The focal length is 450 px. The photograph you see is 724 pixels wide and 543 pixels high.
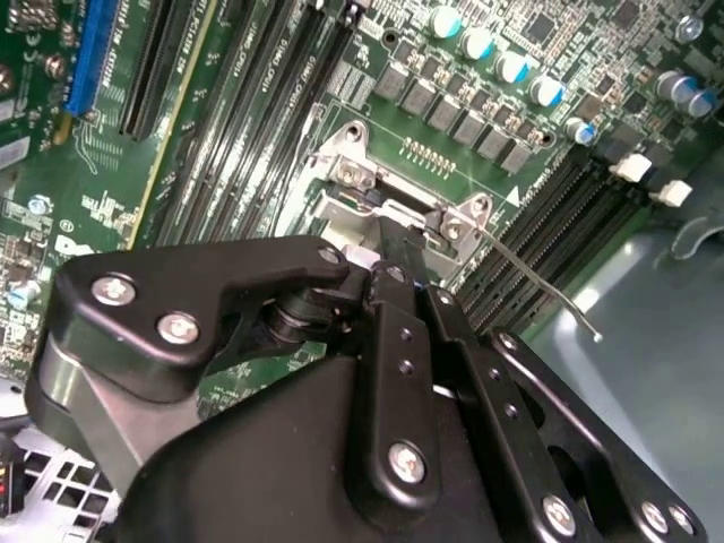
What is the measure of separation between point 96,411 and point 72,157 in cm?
13.4

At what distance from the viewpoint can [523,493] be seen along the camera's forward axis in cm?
6.8

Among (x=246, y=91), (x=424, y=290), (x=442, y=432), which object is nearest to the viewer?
(x=442, y=432)

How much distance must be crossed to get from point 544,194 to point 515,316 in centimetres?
5.9

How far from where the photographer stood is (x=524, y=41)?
0.471 feet

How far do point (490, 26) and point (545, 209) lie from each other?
69 millimetres

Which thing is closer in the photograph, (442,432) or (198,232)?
(442,432)

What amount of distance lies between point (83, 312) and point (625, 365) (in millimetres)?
176

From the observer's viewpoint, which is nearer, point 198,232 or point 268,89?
point 268,89

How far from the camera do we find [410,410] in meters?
0.07

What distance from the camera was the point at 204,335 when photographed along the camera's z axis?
2.79 inches

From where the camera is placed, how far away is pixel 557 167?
0.17 meters

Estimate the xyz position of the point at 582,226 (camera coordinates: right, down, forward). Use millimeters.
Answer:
(87, -17, 176)

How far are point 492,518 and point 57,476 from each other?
0.28 m

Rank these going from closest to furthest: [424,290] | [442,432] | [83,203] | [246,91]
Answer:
[442,432]
[424,290]
[246,91]
[83,203]

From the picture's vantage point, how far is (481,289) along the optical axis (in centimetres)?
19.3

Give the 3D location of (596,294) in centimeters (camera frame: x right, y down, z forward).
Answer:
(10.2, 1.1, 19.2)

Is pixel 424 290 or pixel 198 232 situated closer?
pixel 424 290

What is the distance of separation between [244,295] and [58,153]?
0.400 ft

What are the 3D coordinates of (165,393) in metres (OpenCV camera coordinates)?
(-0.029, 0.019, 0.067)

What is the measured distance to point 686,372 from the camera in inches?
5.71

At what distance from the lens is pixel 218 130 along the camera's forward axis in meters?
0.16

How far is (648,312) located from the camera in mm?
167
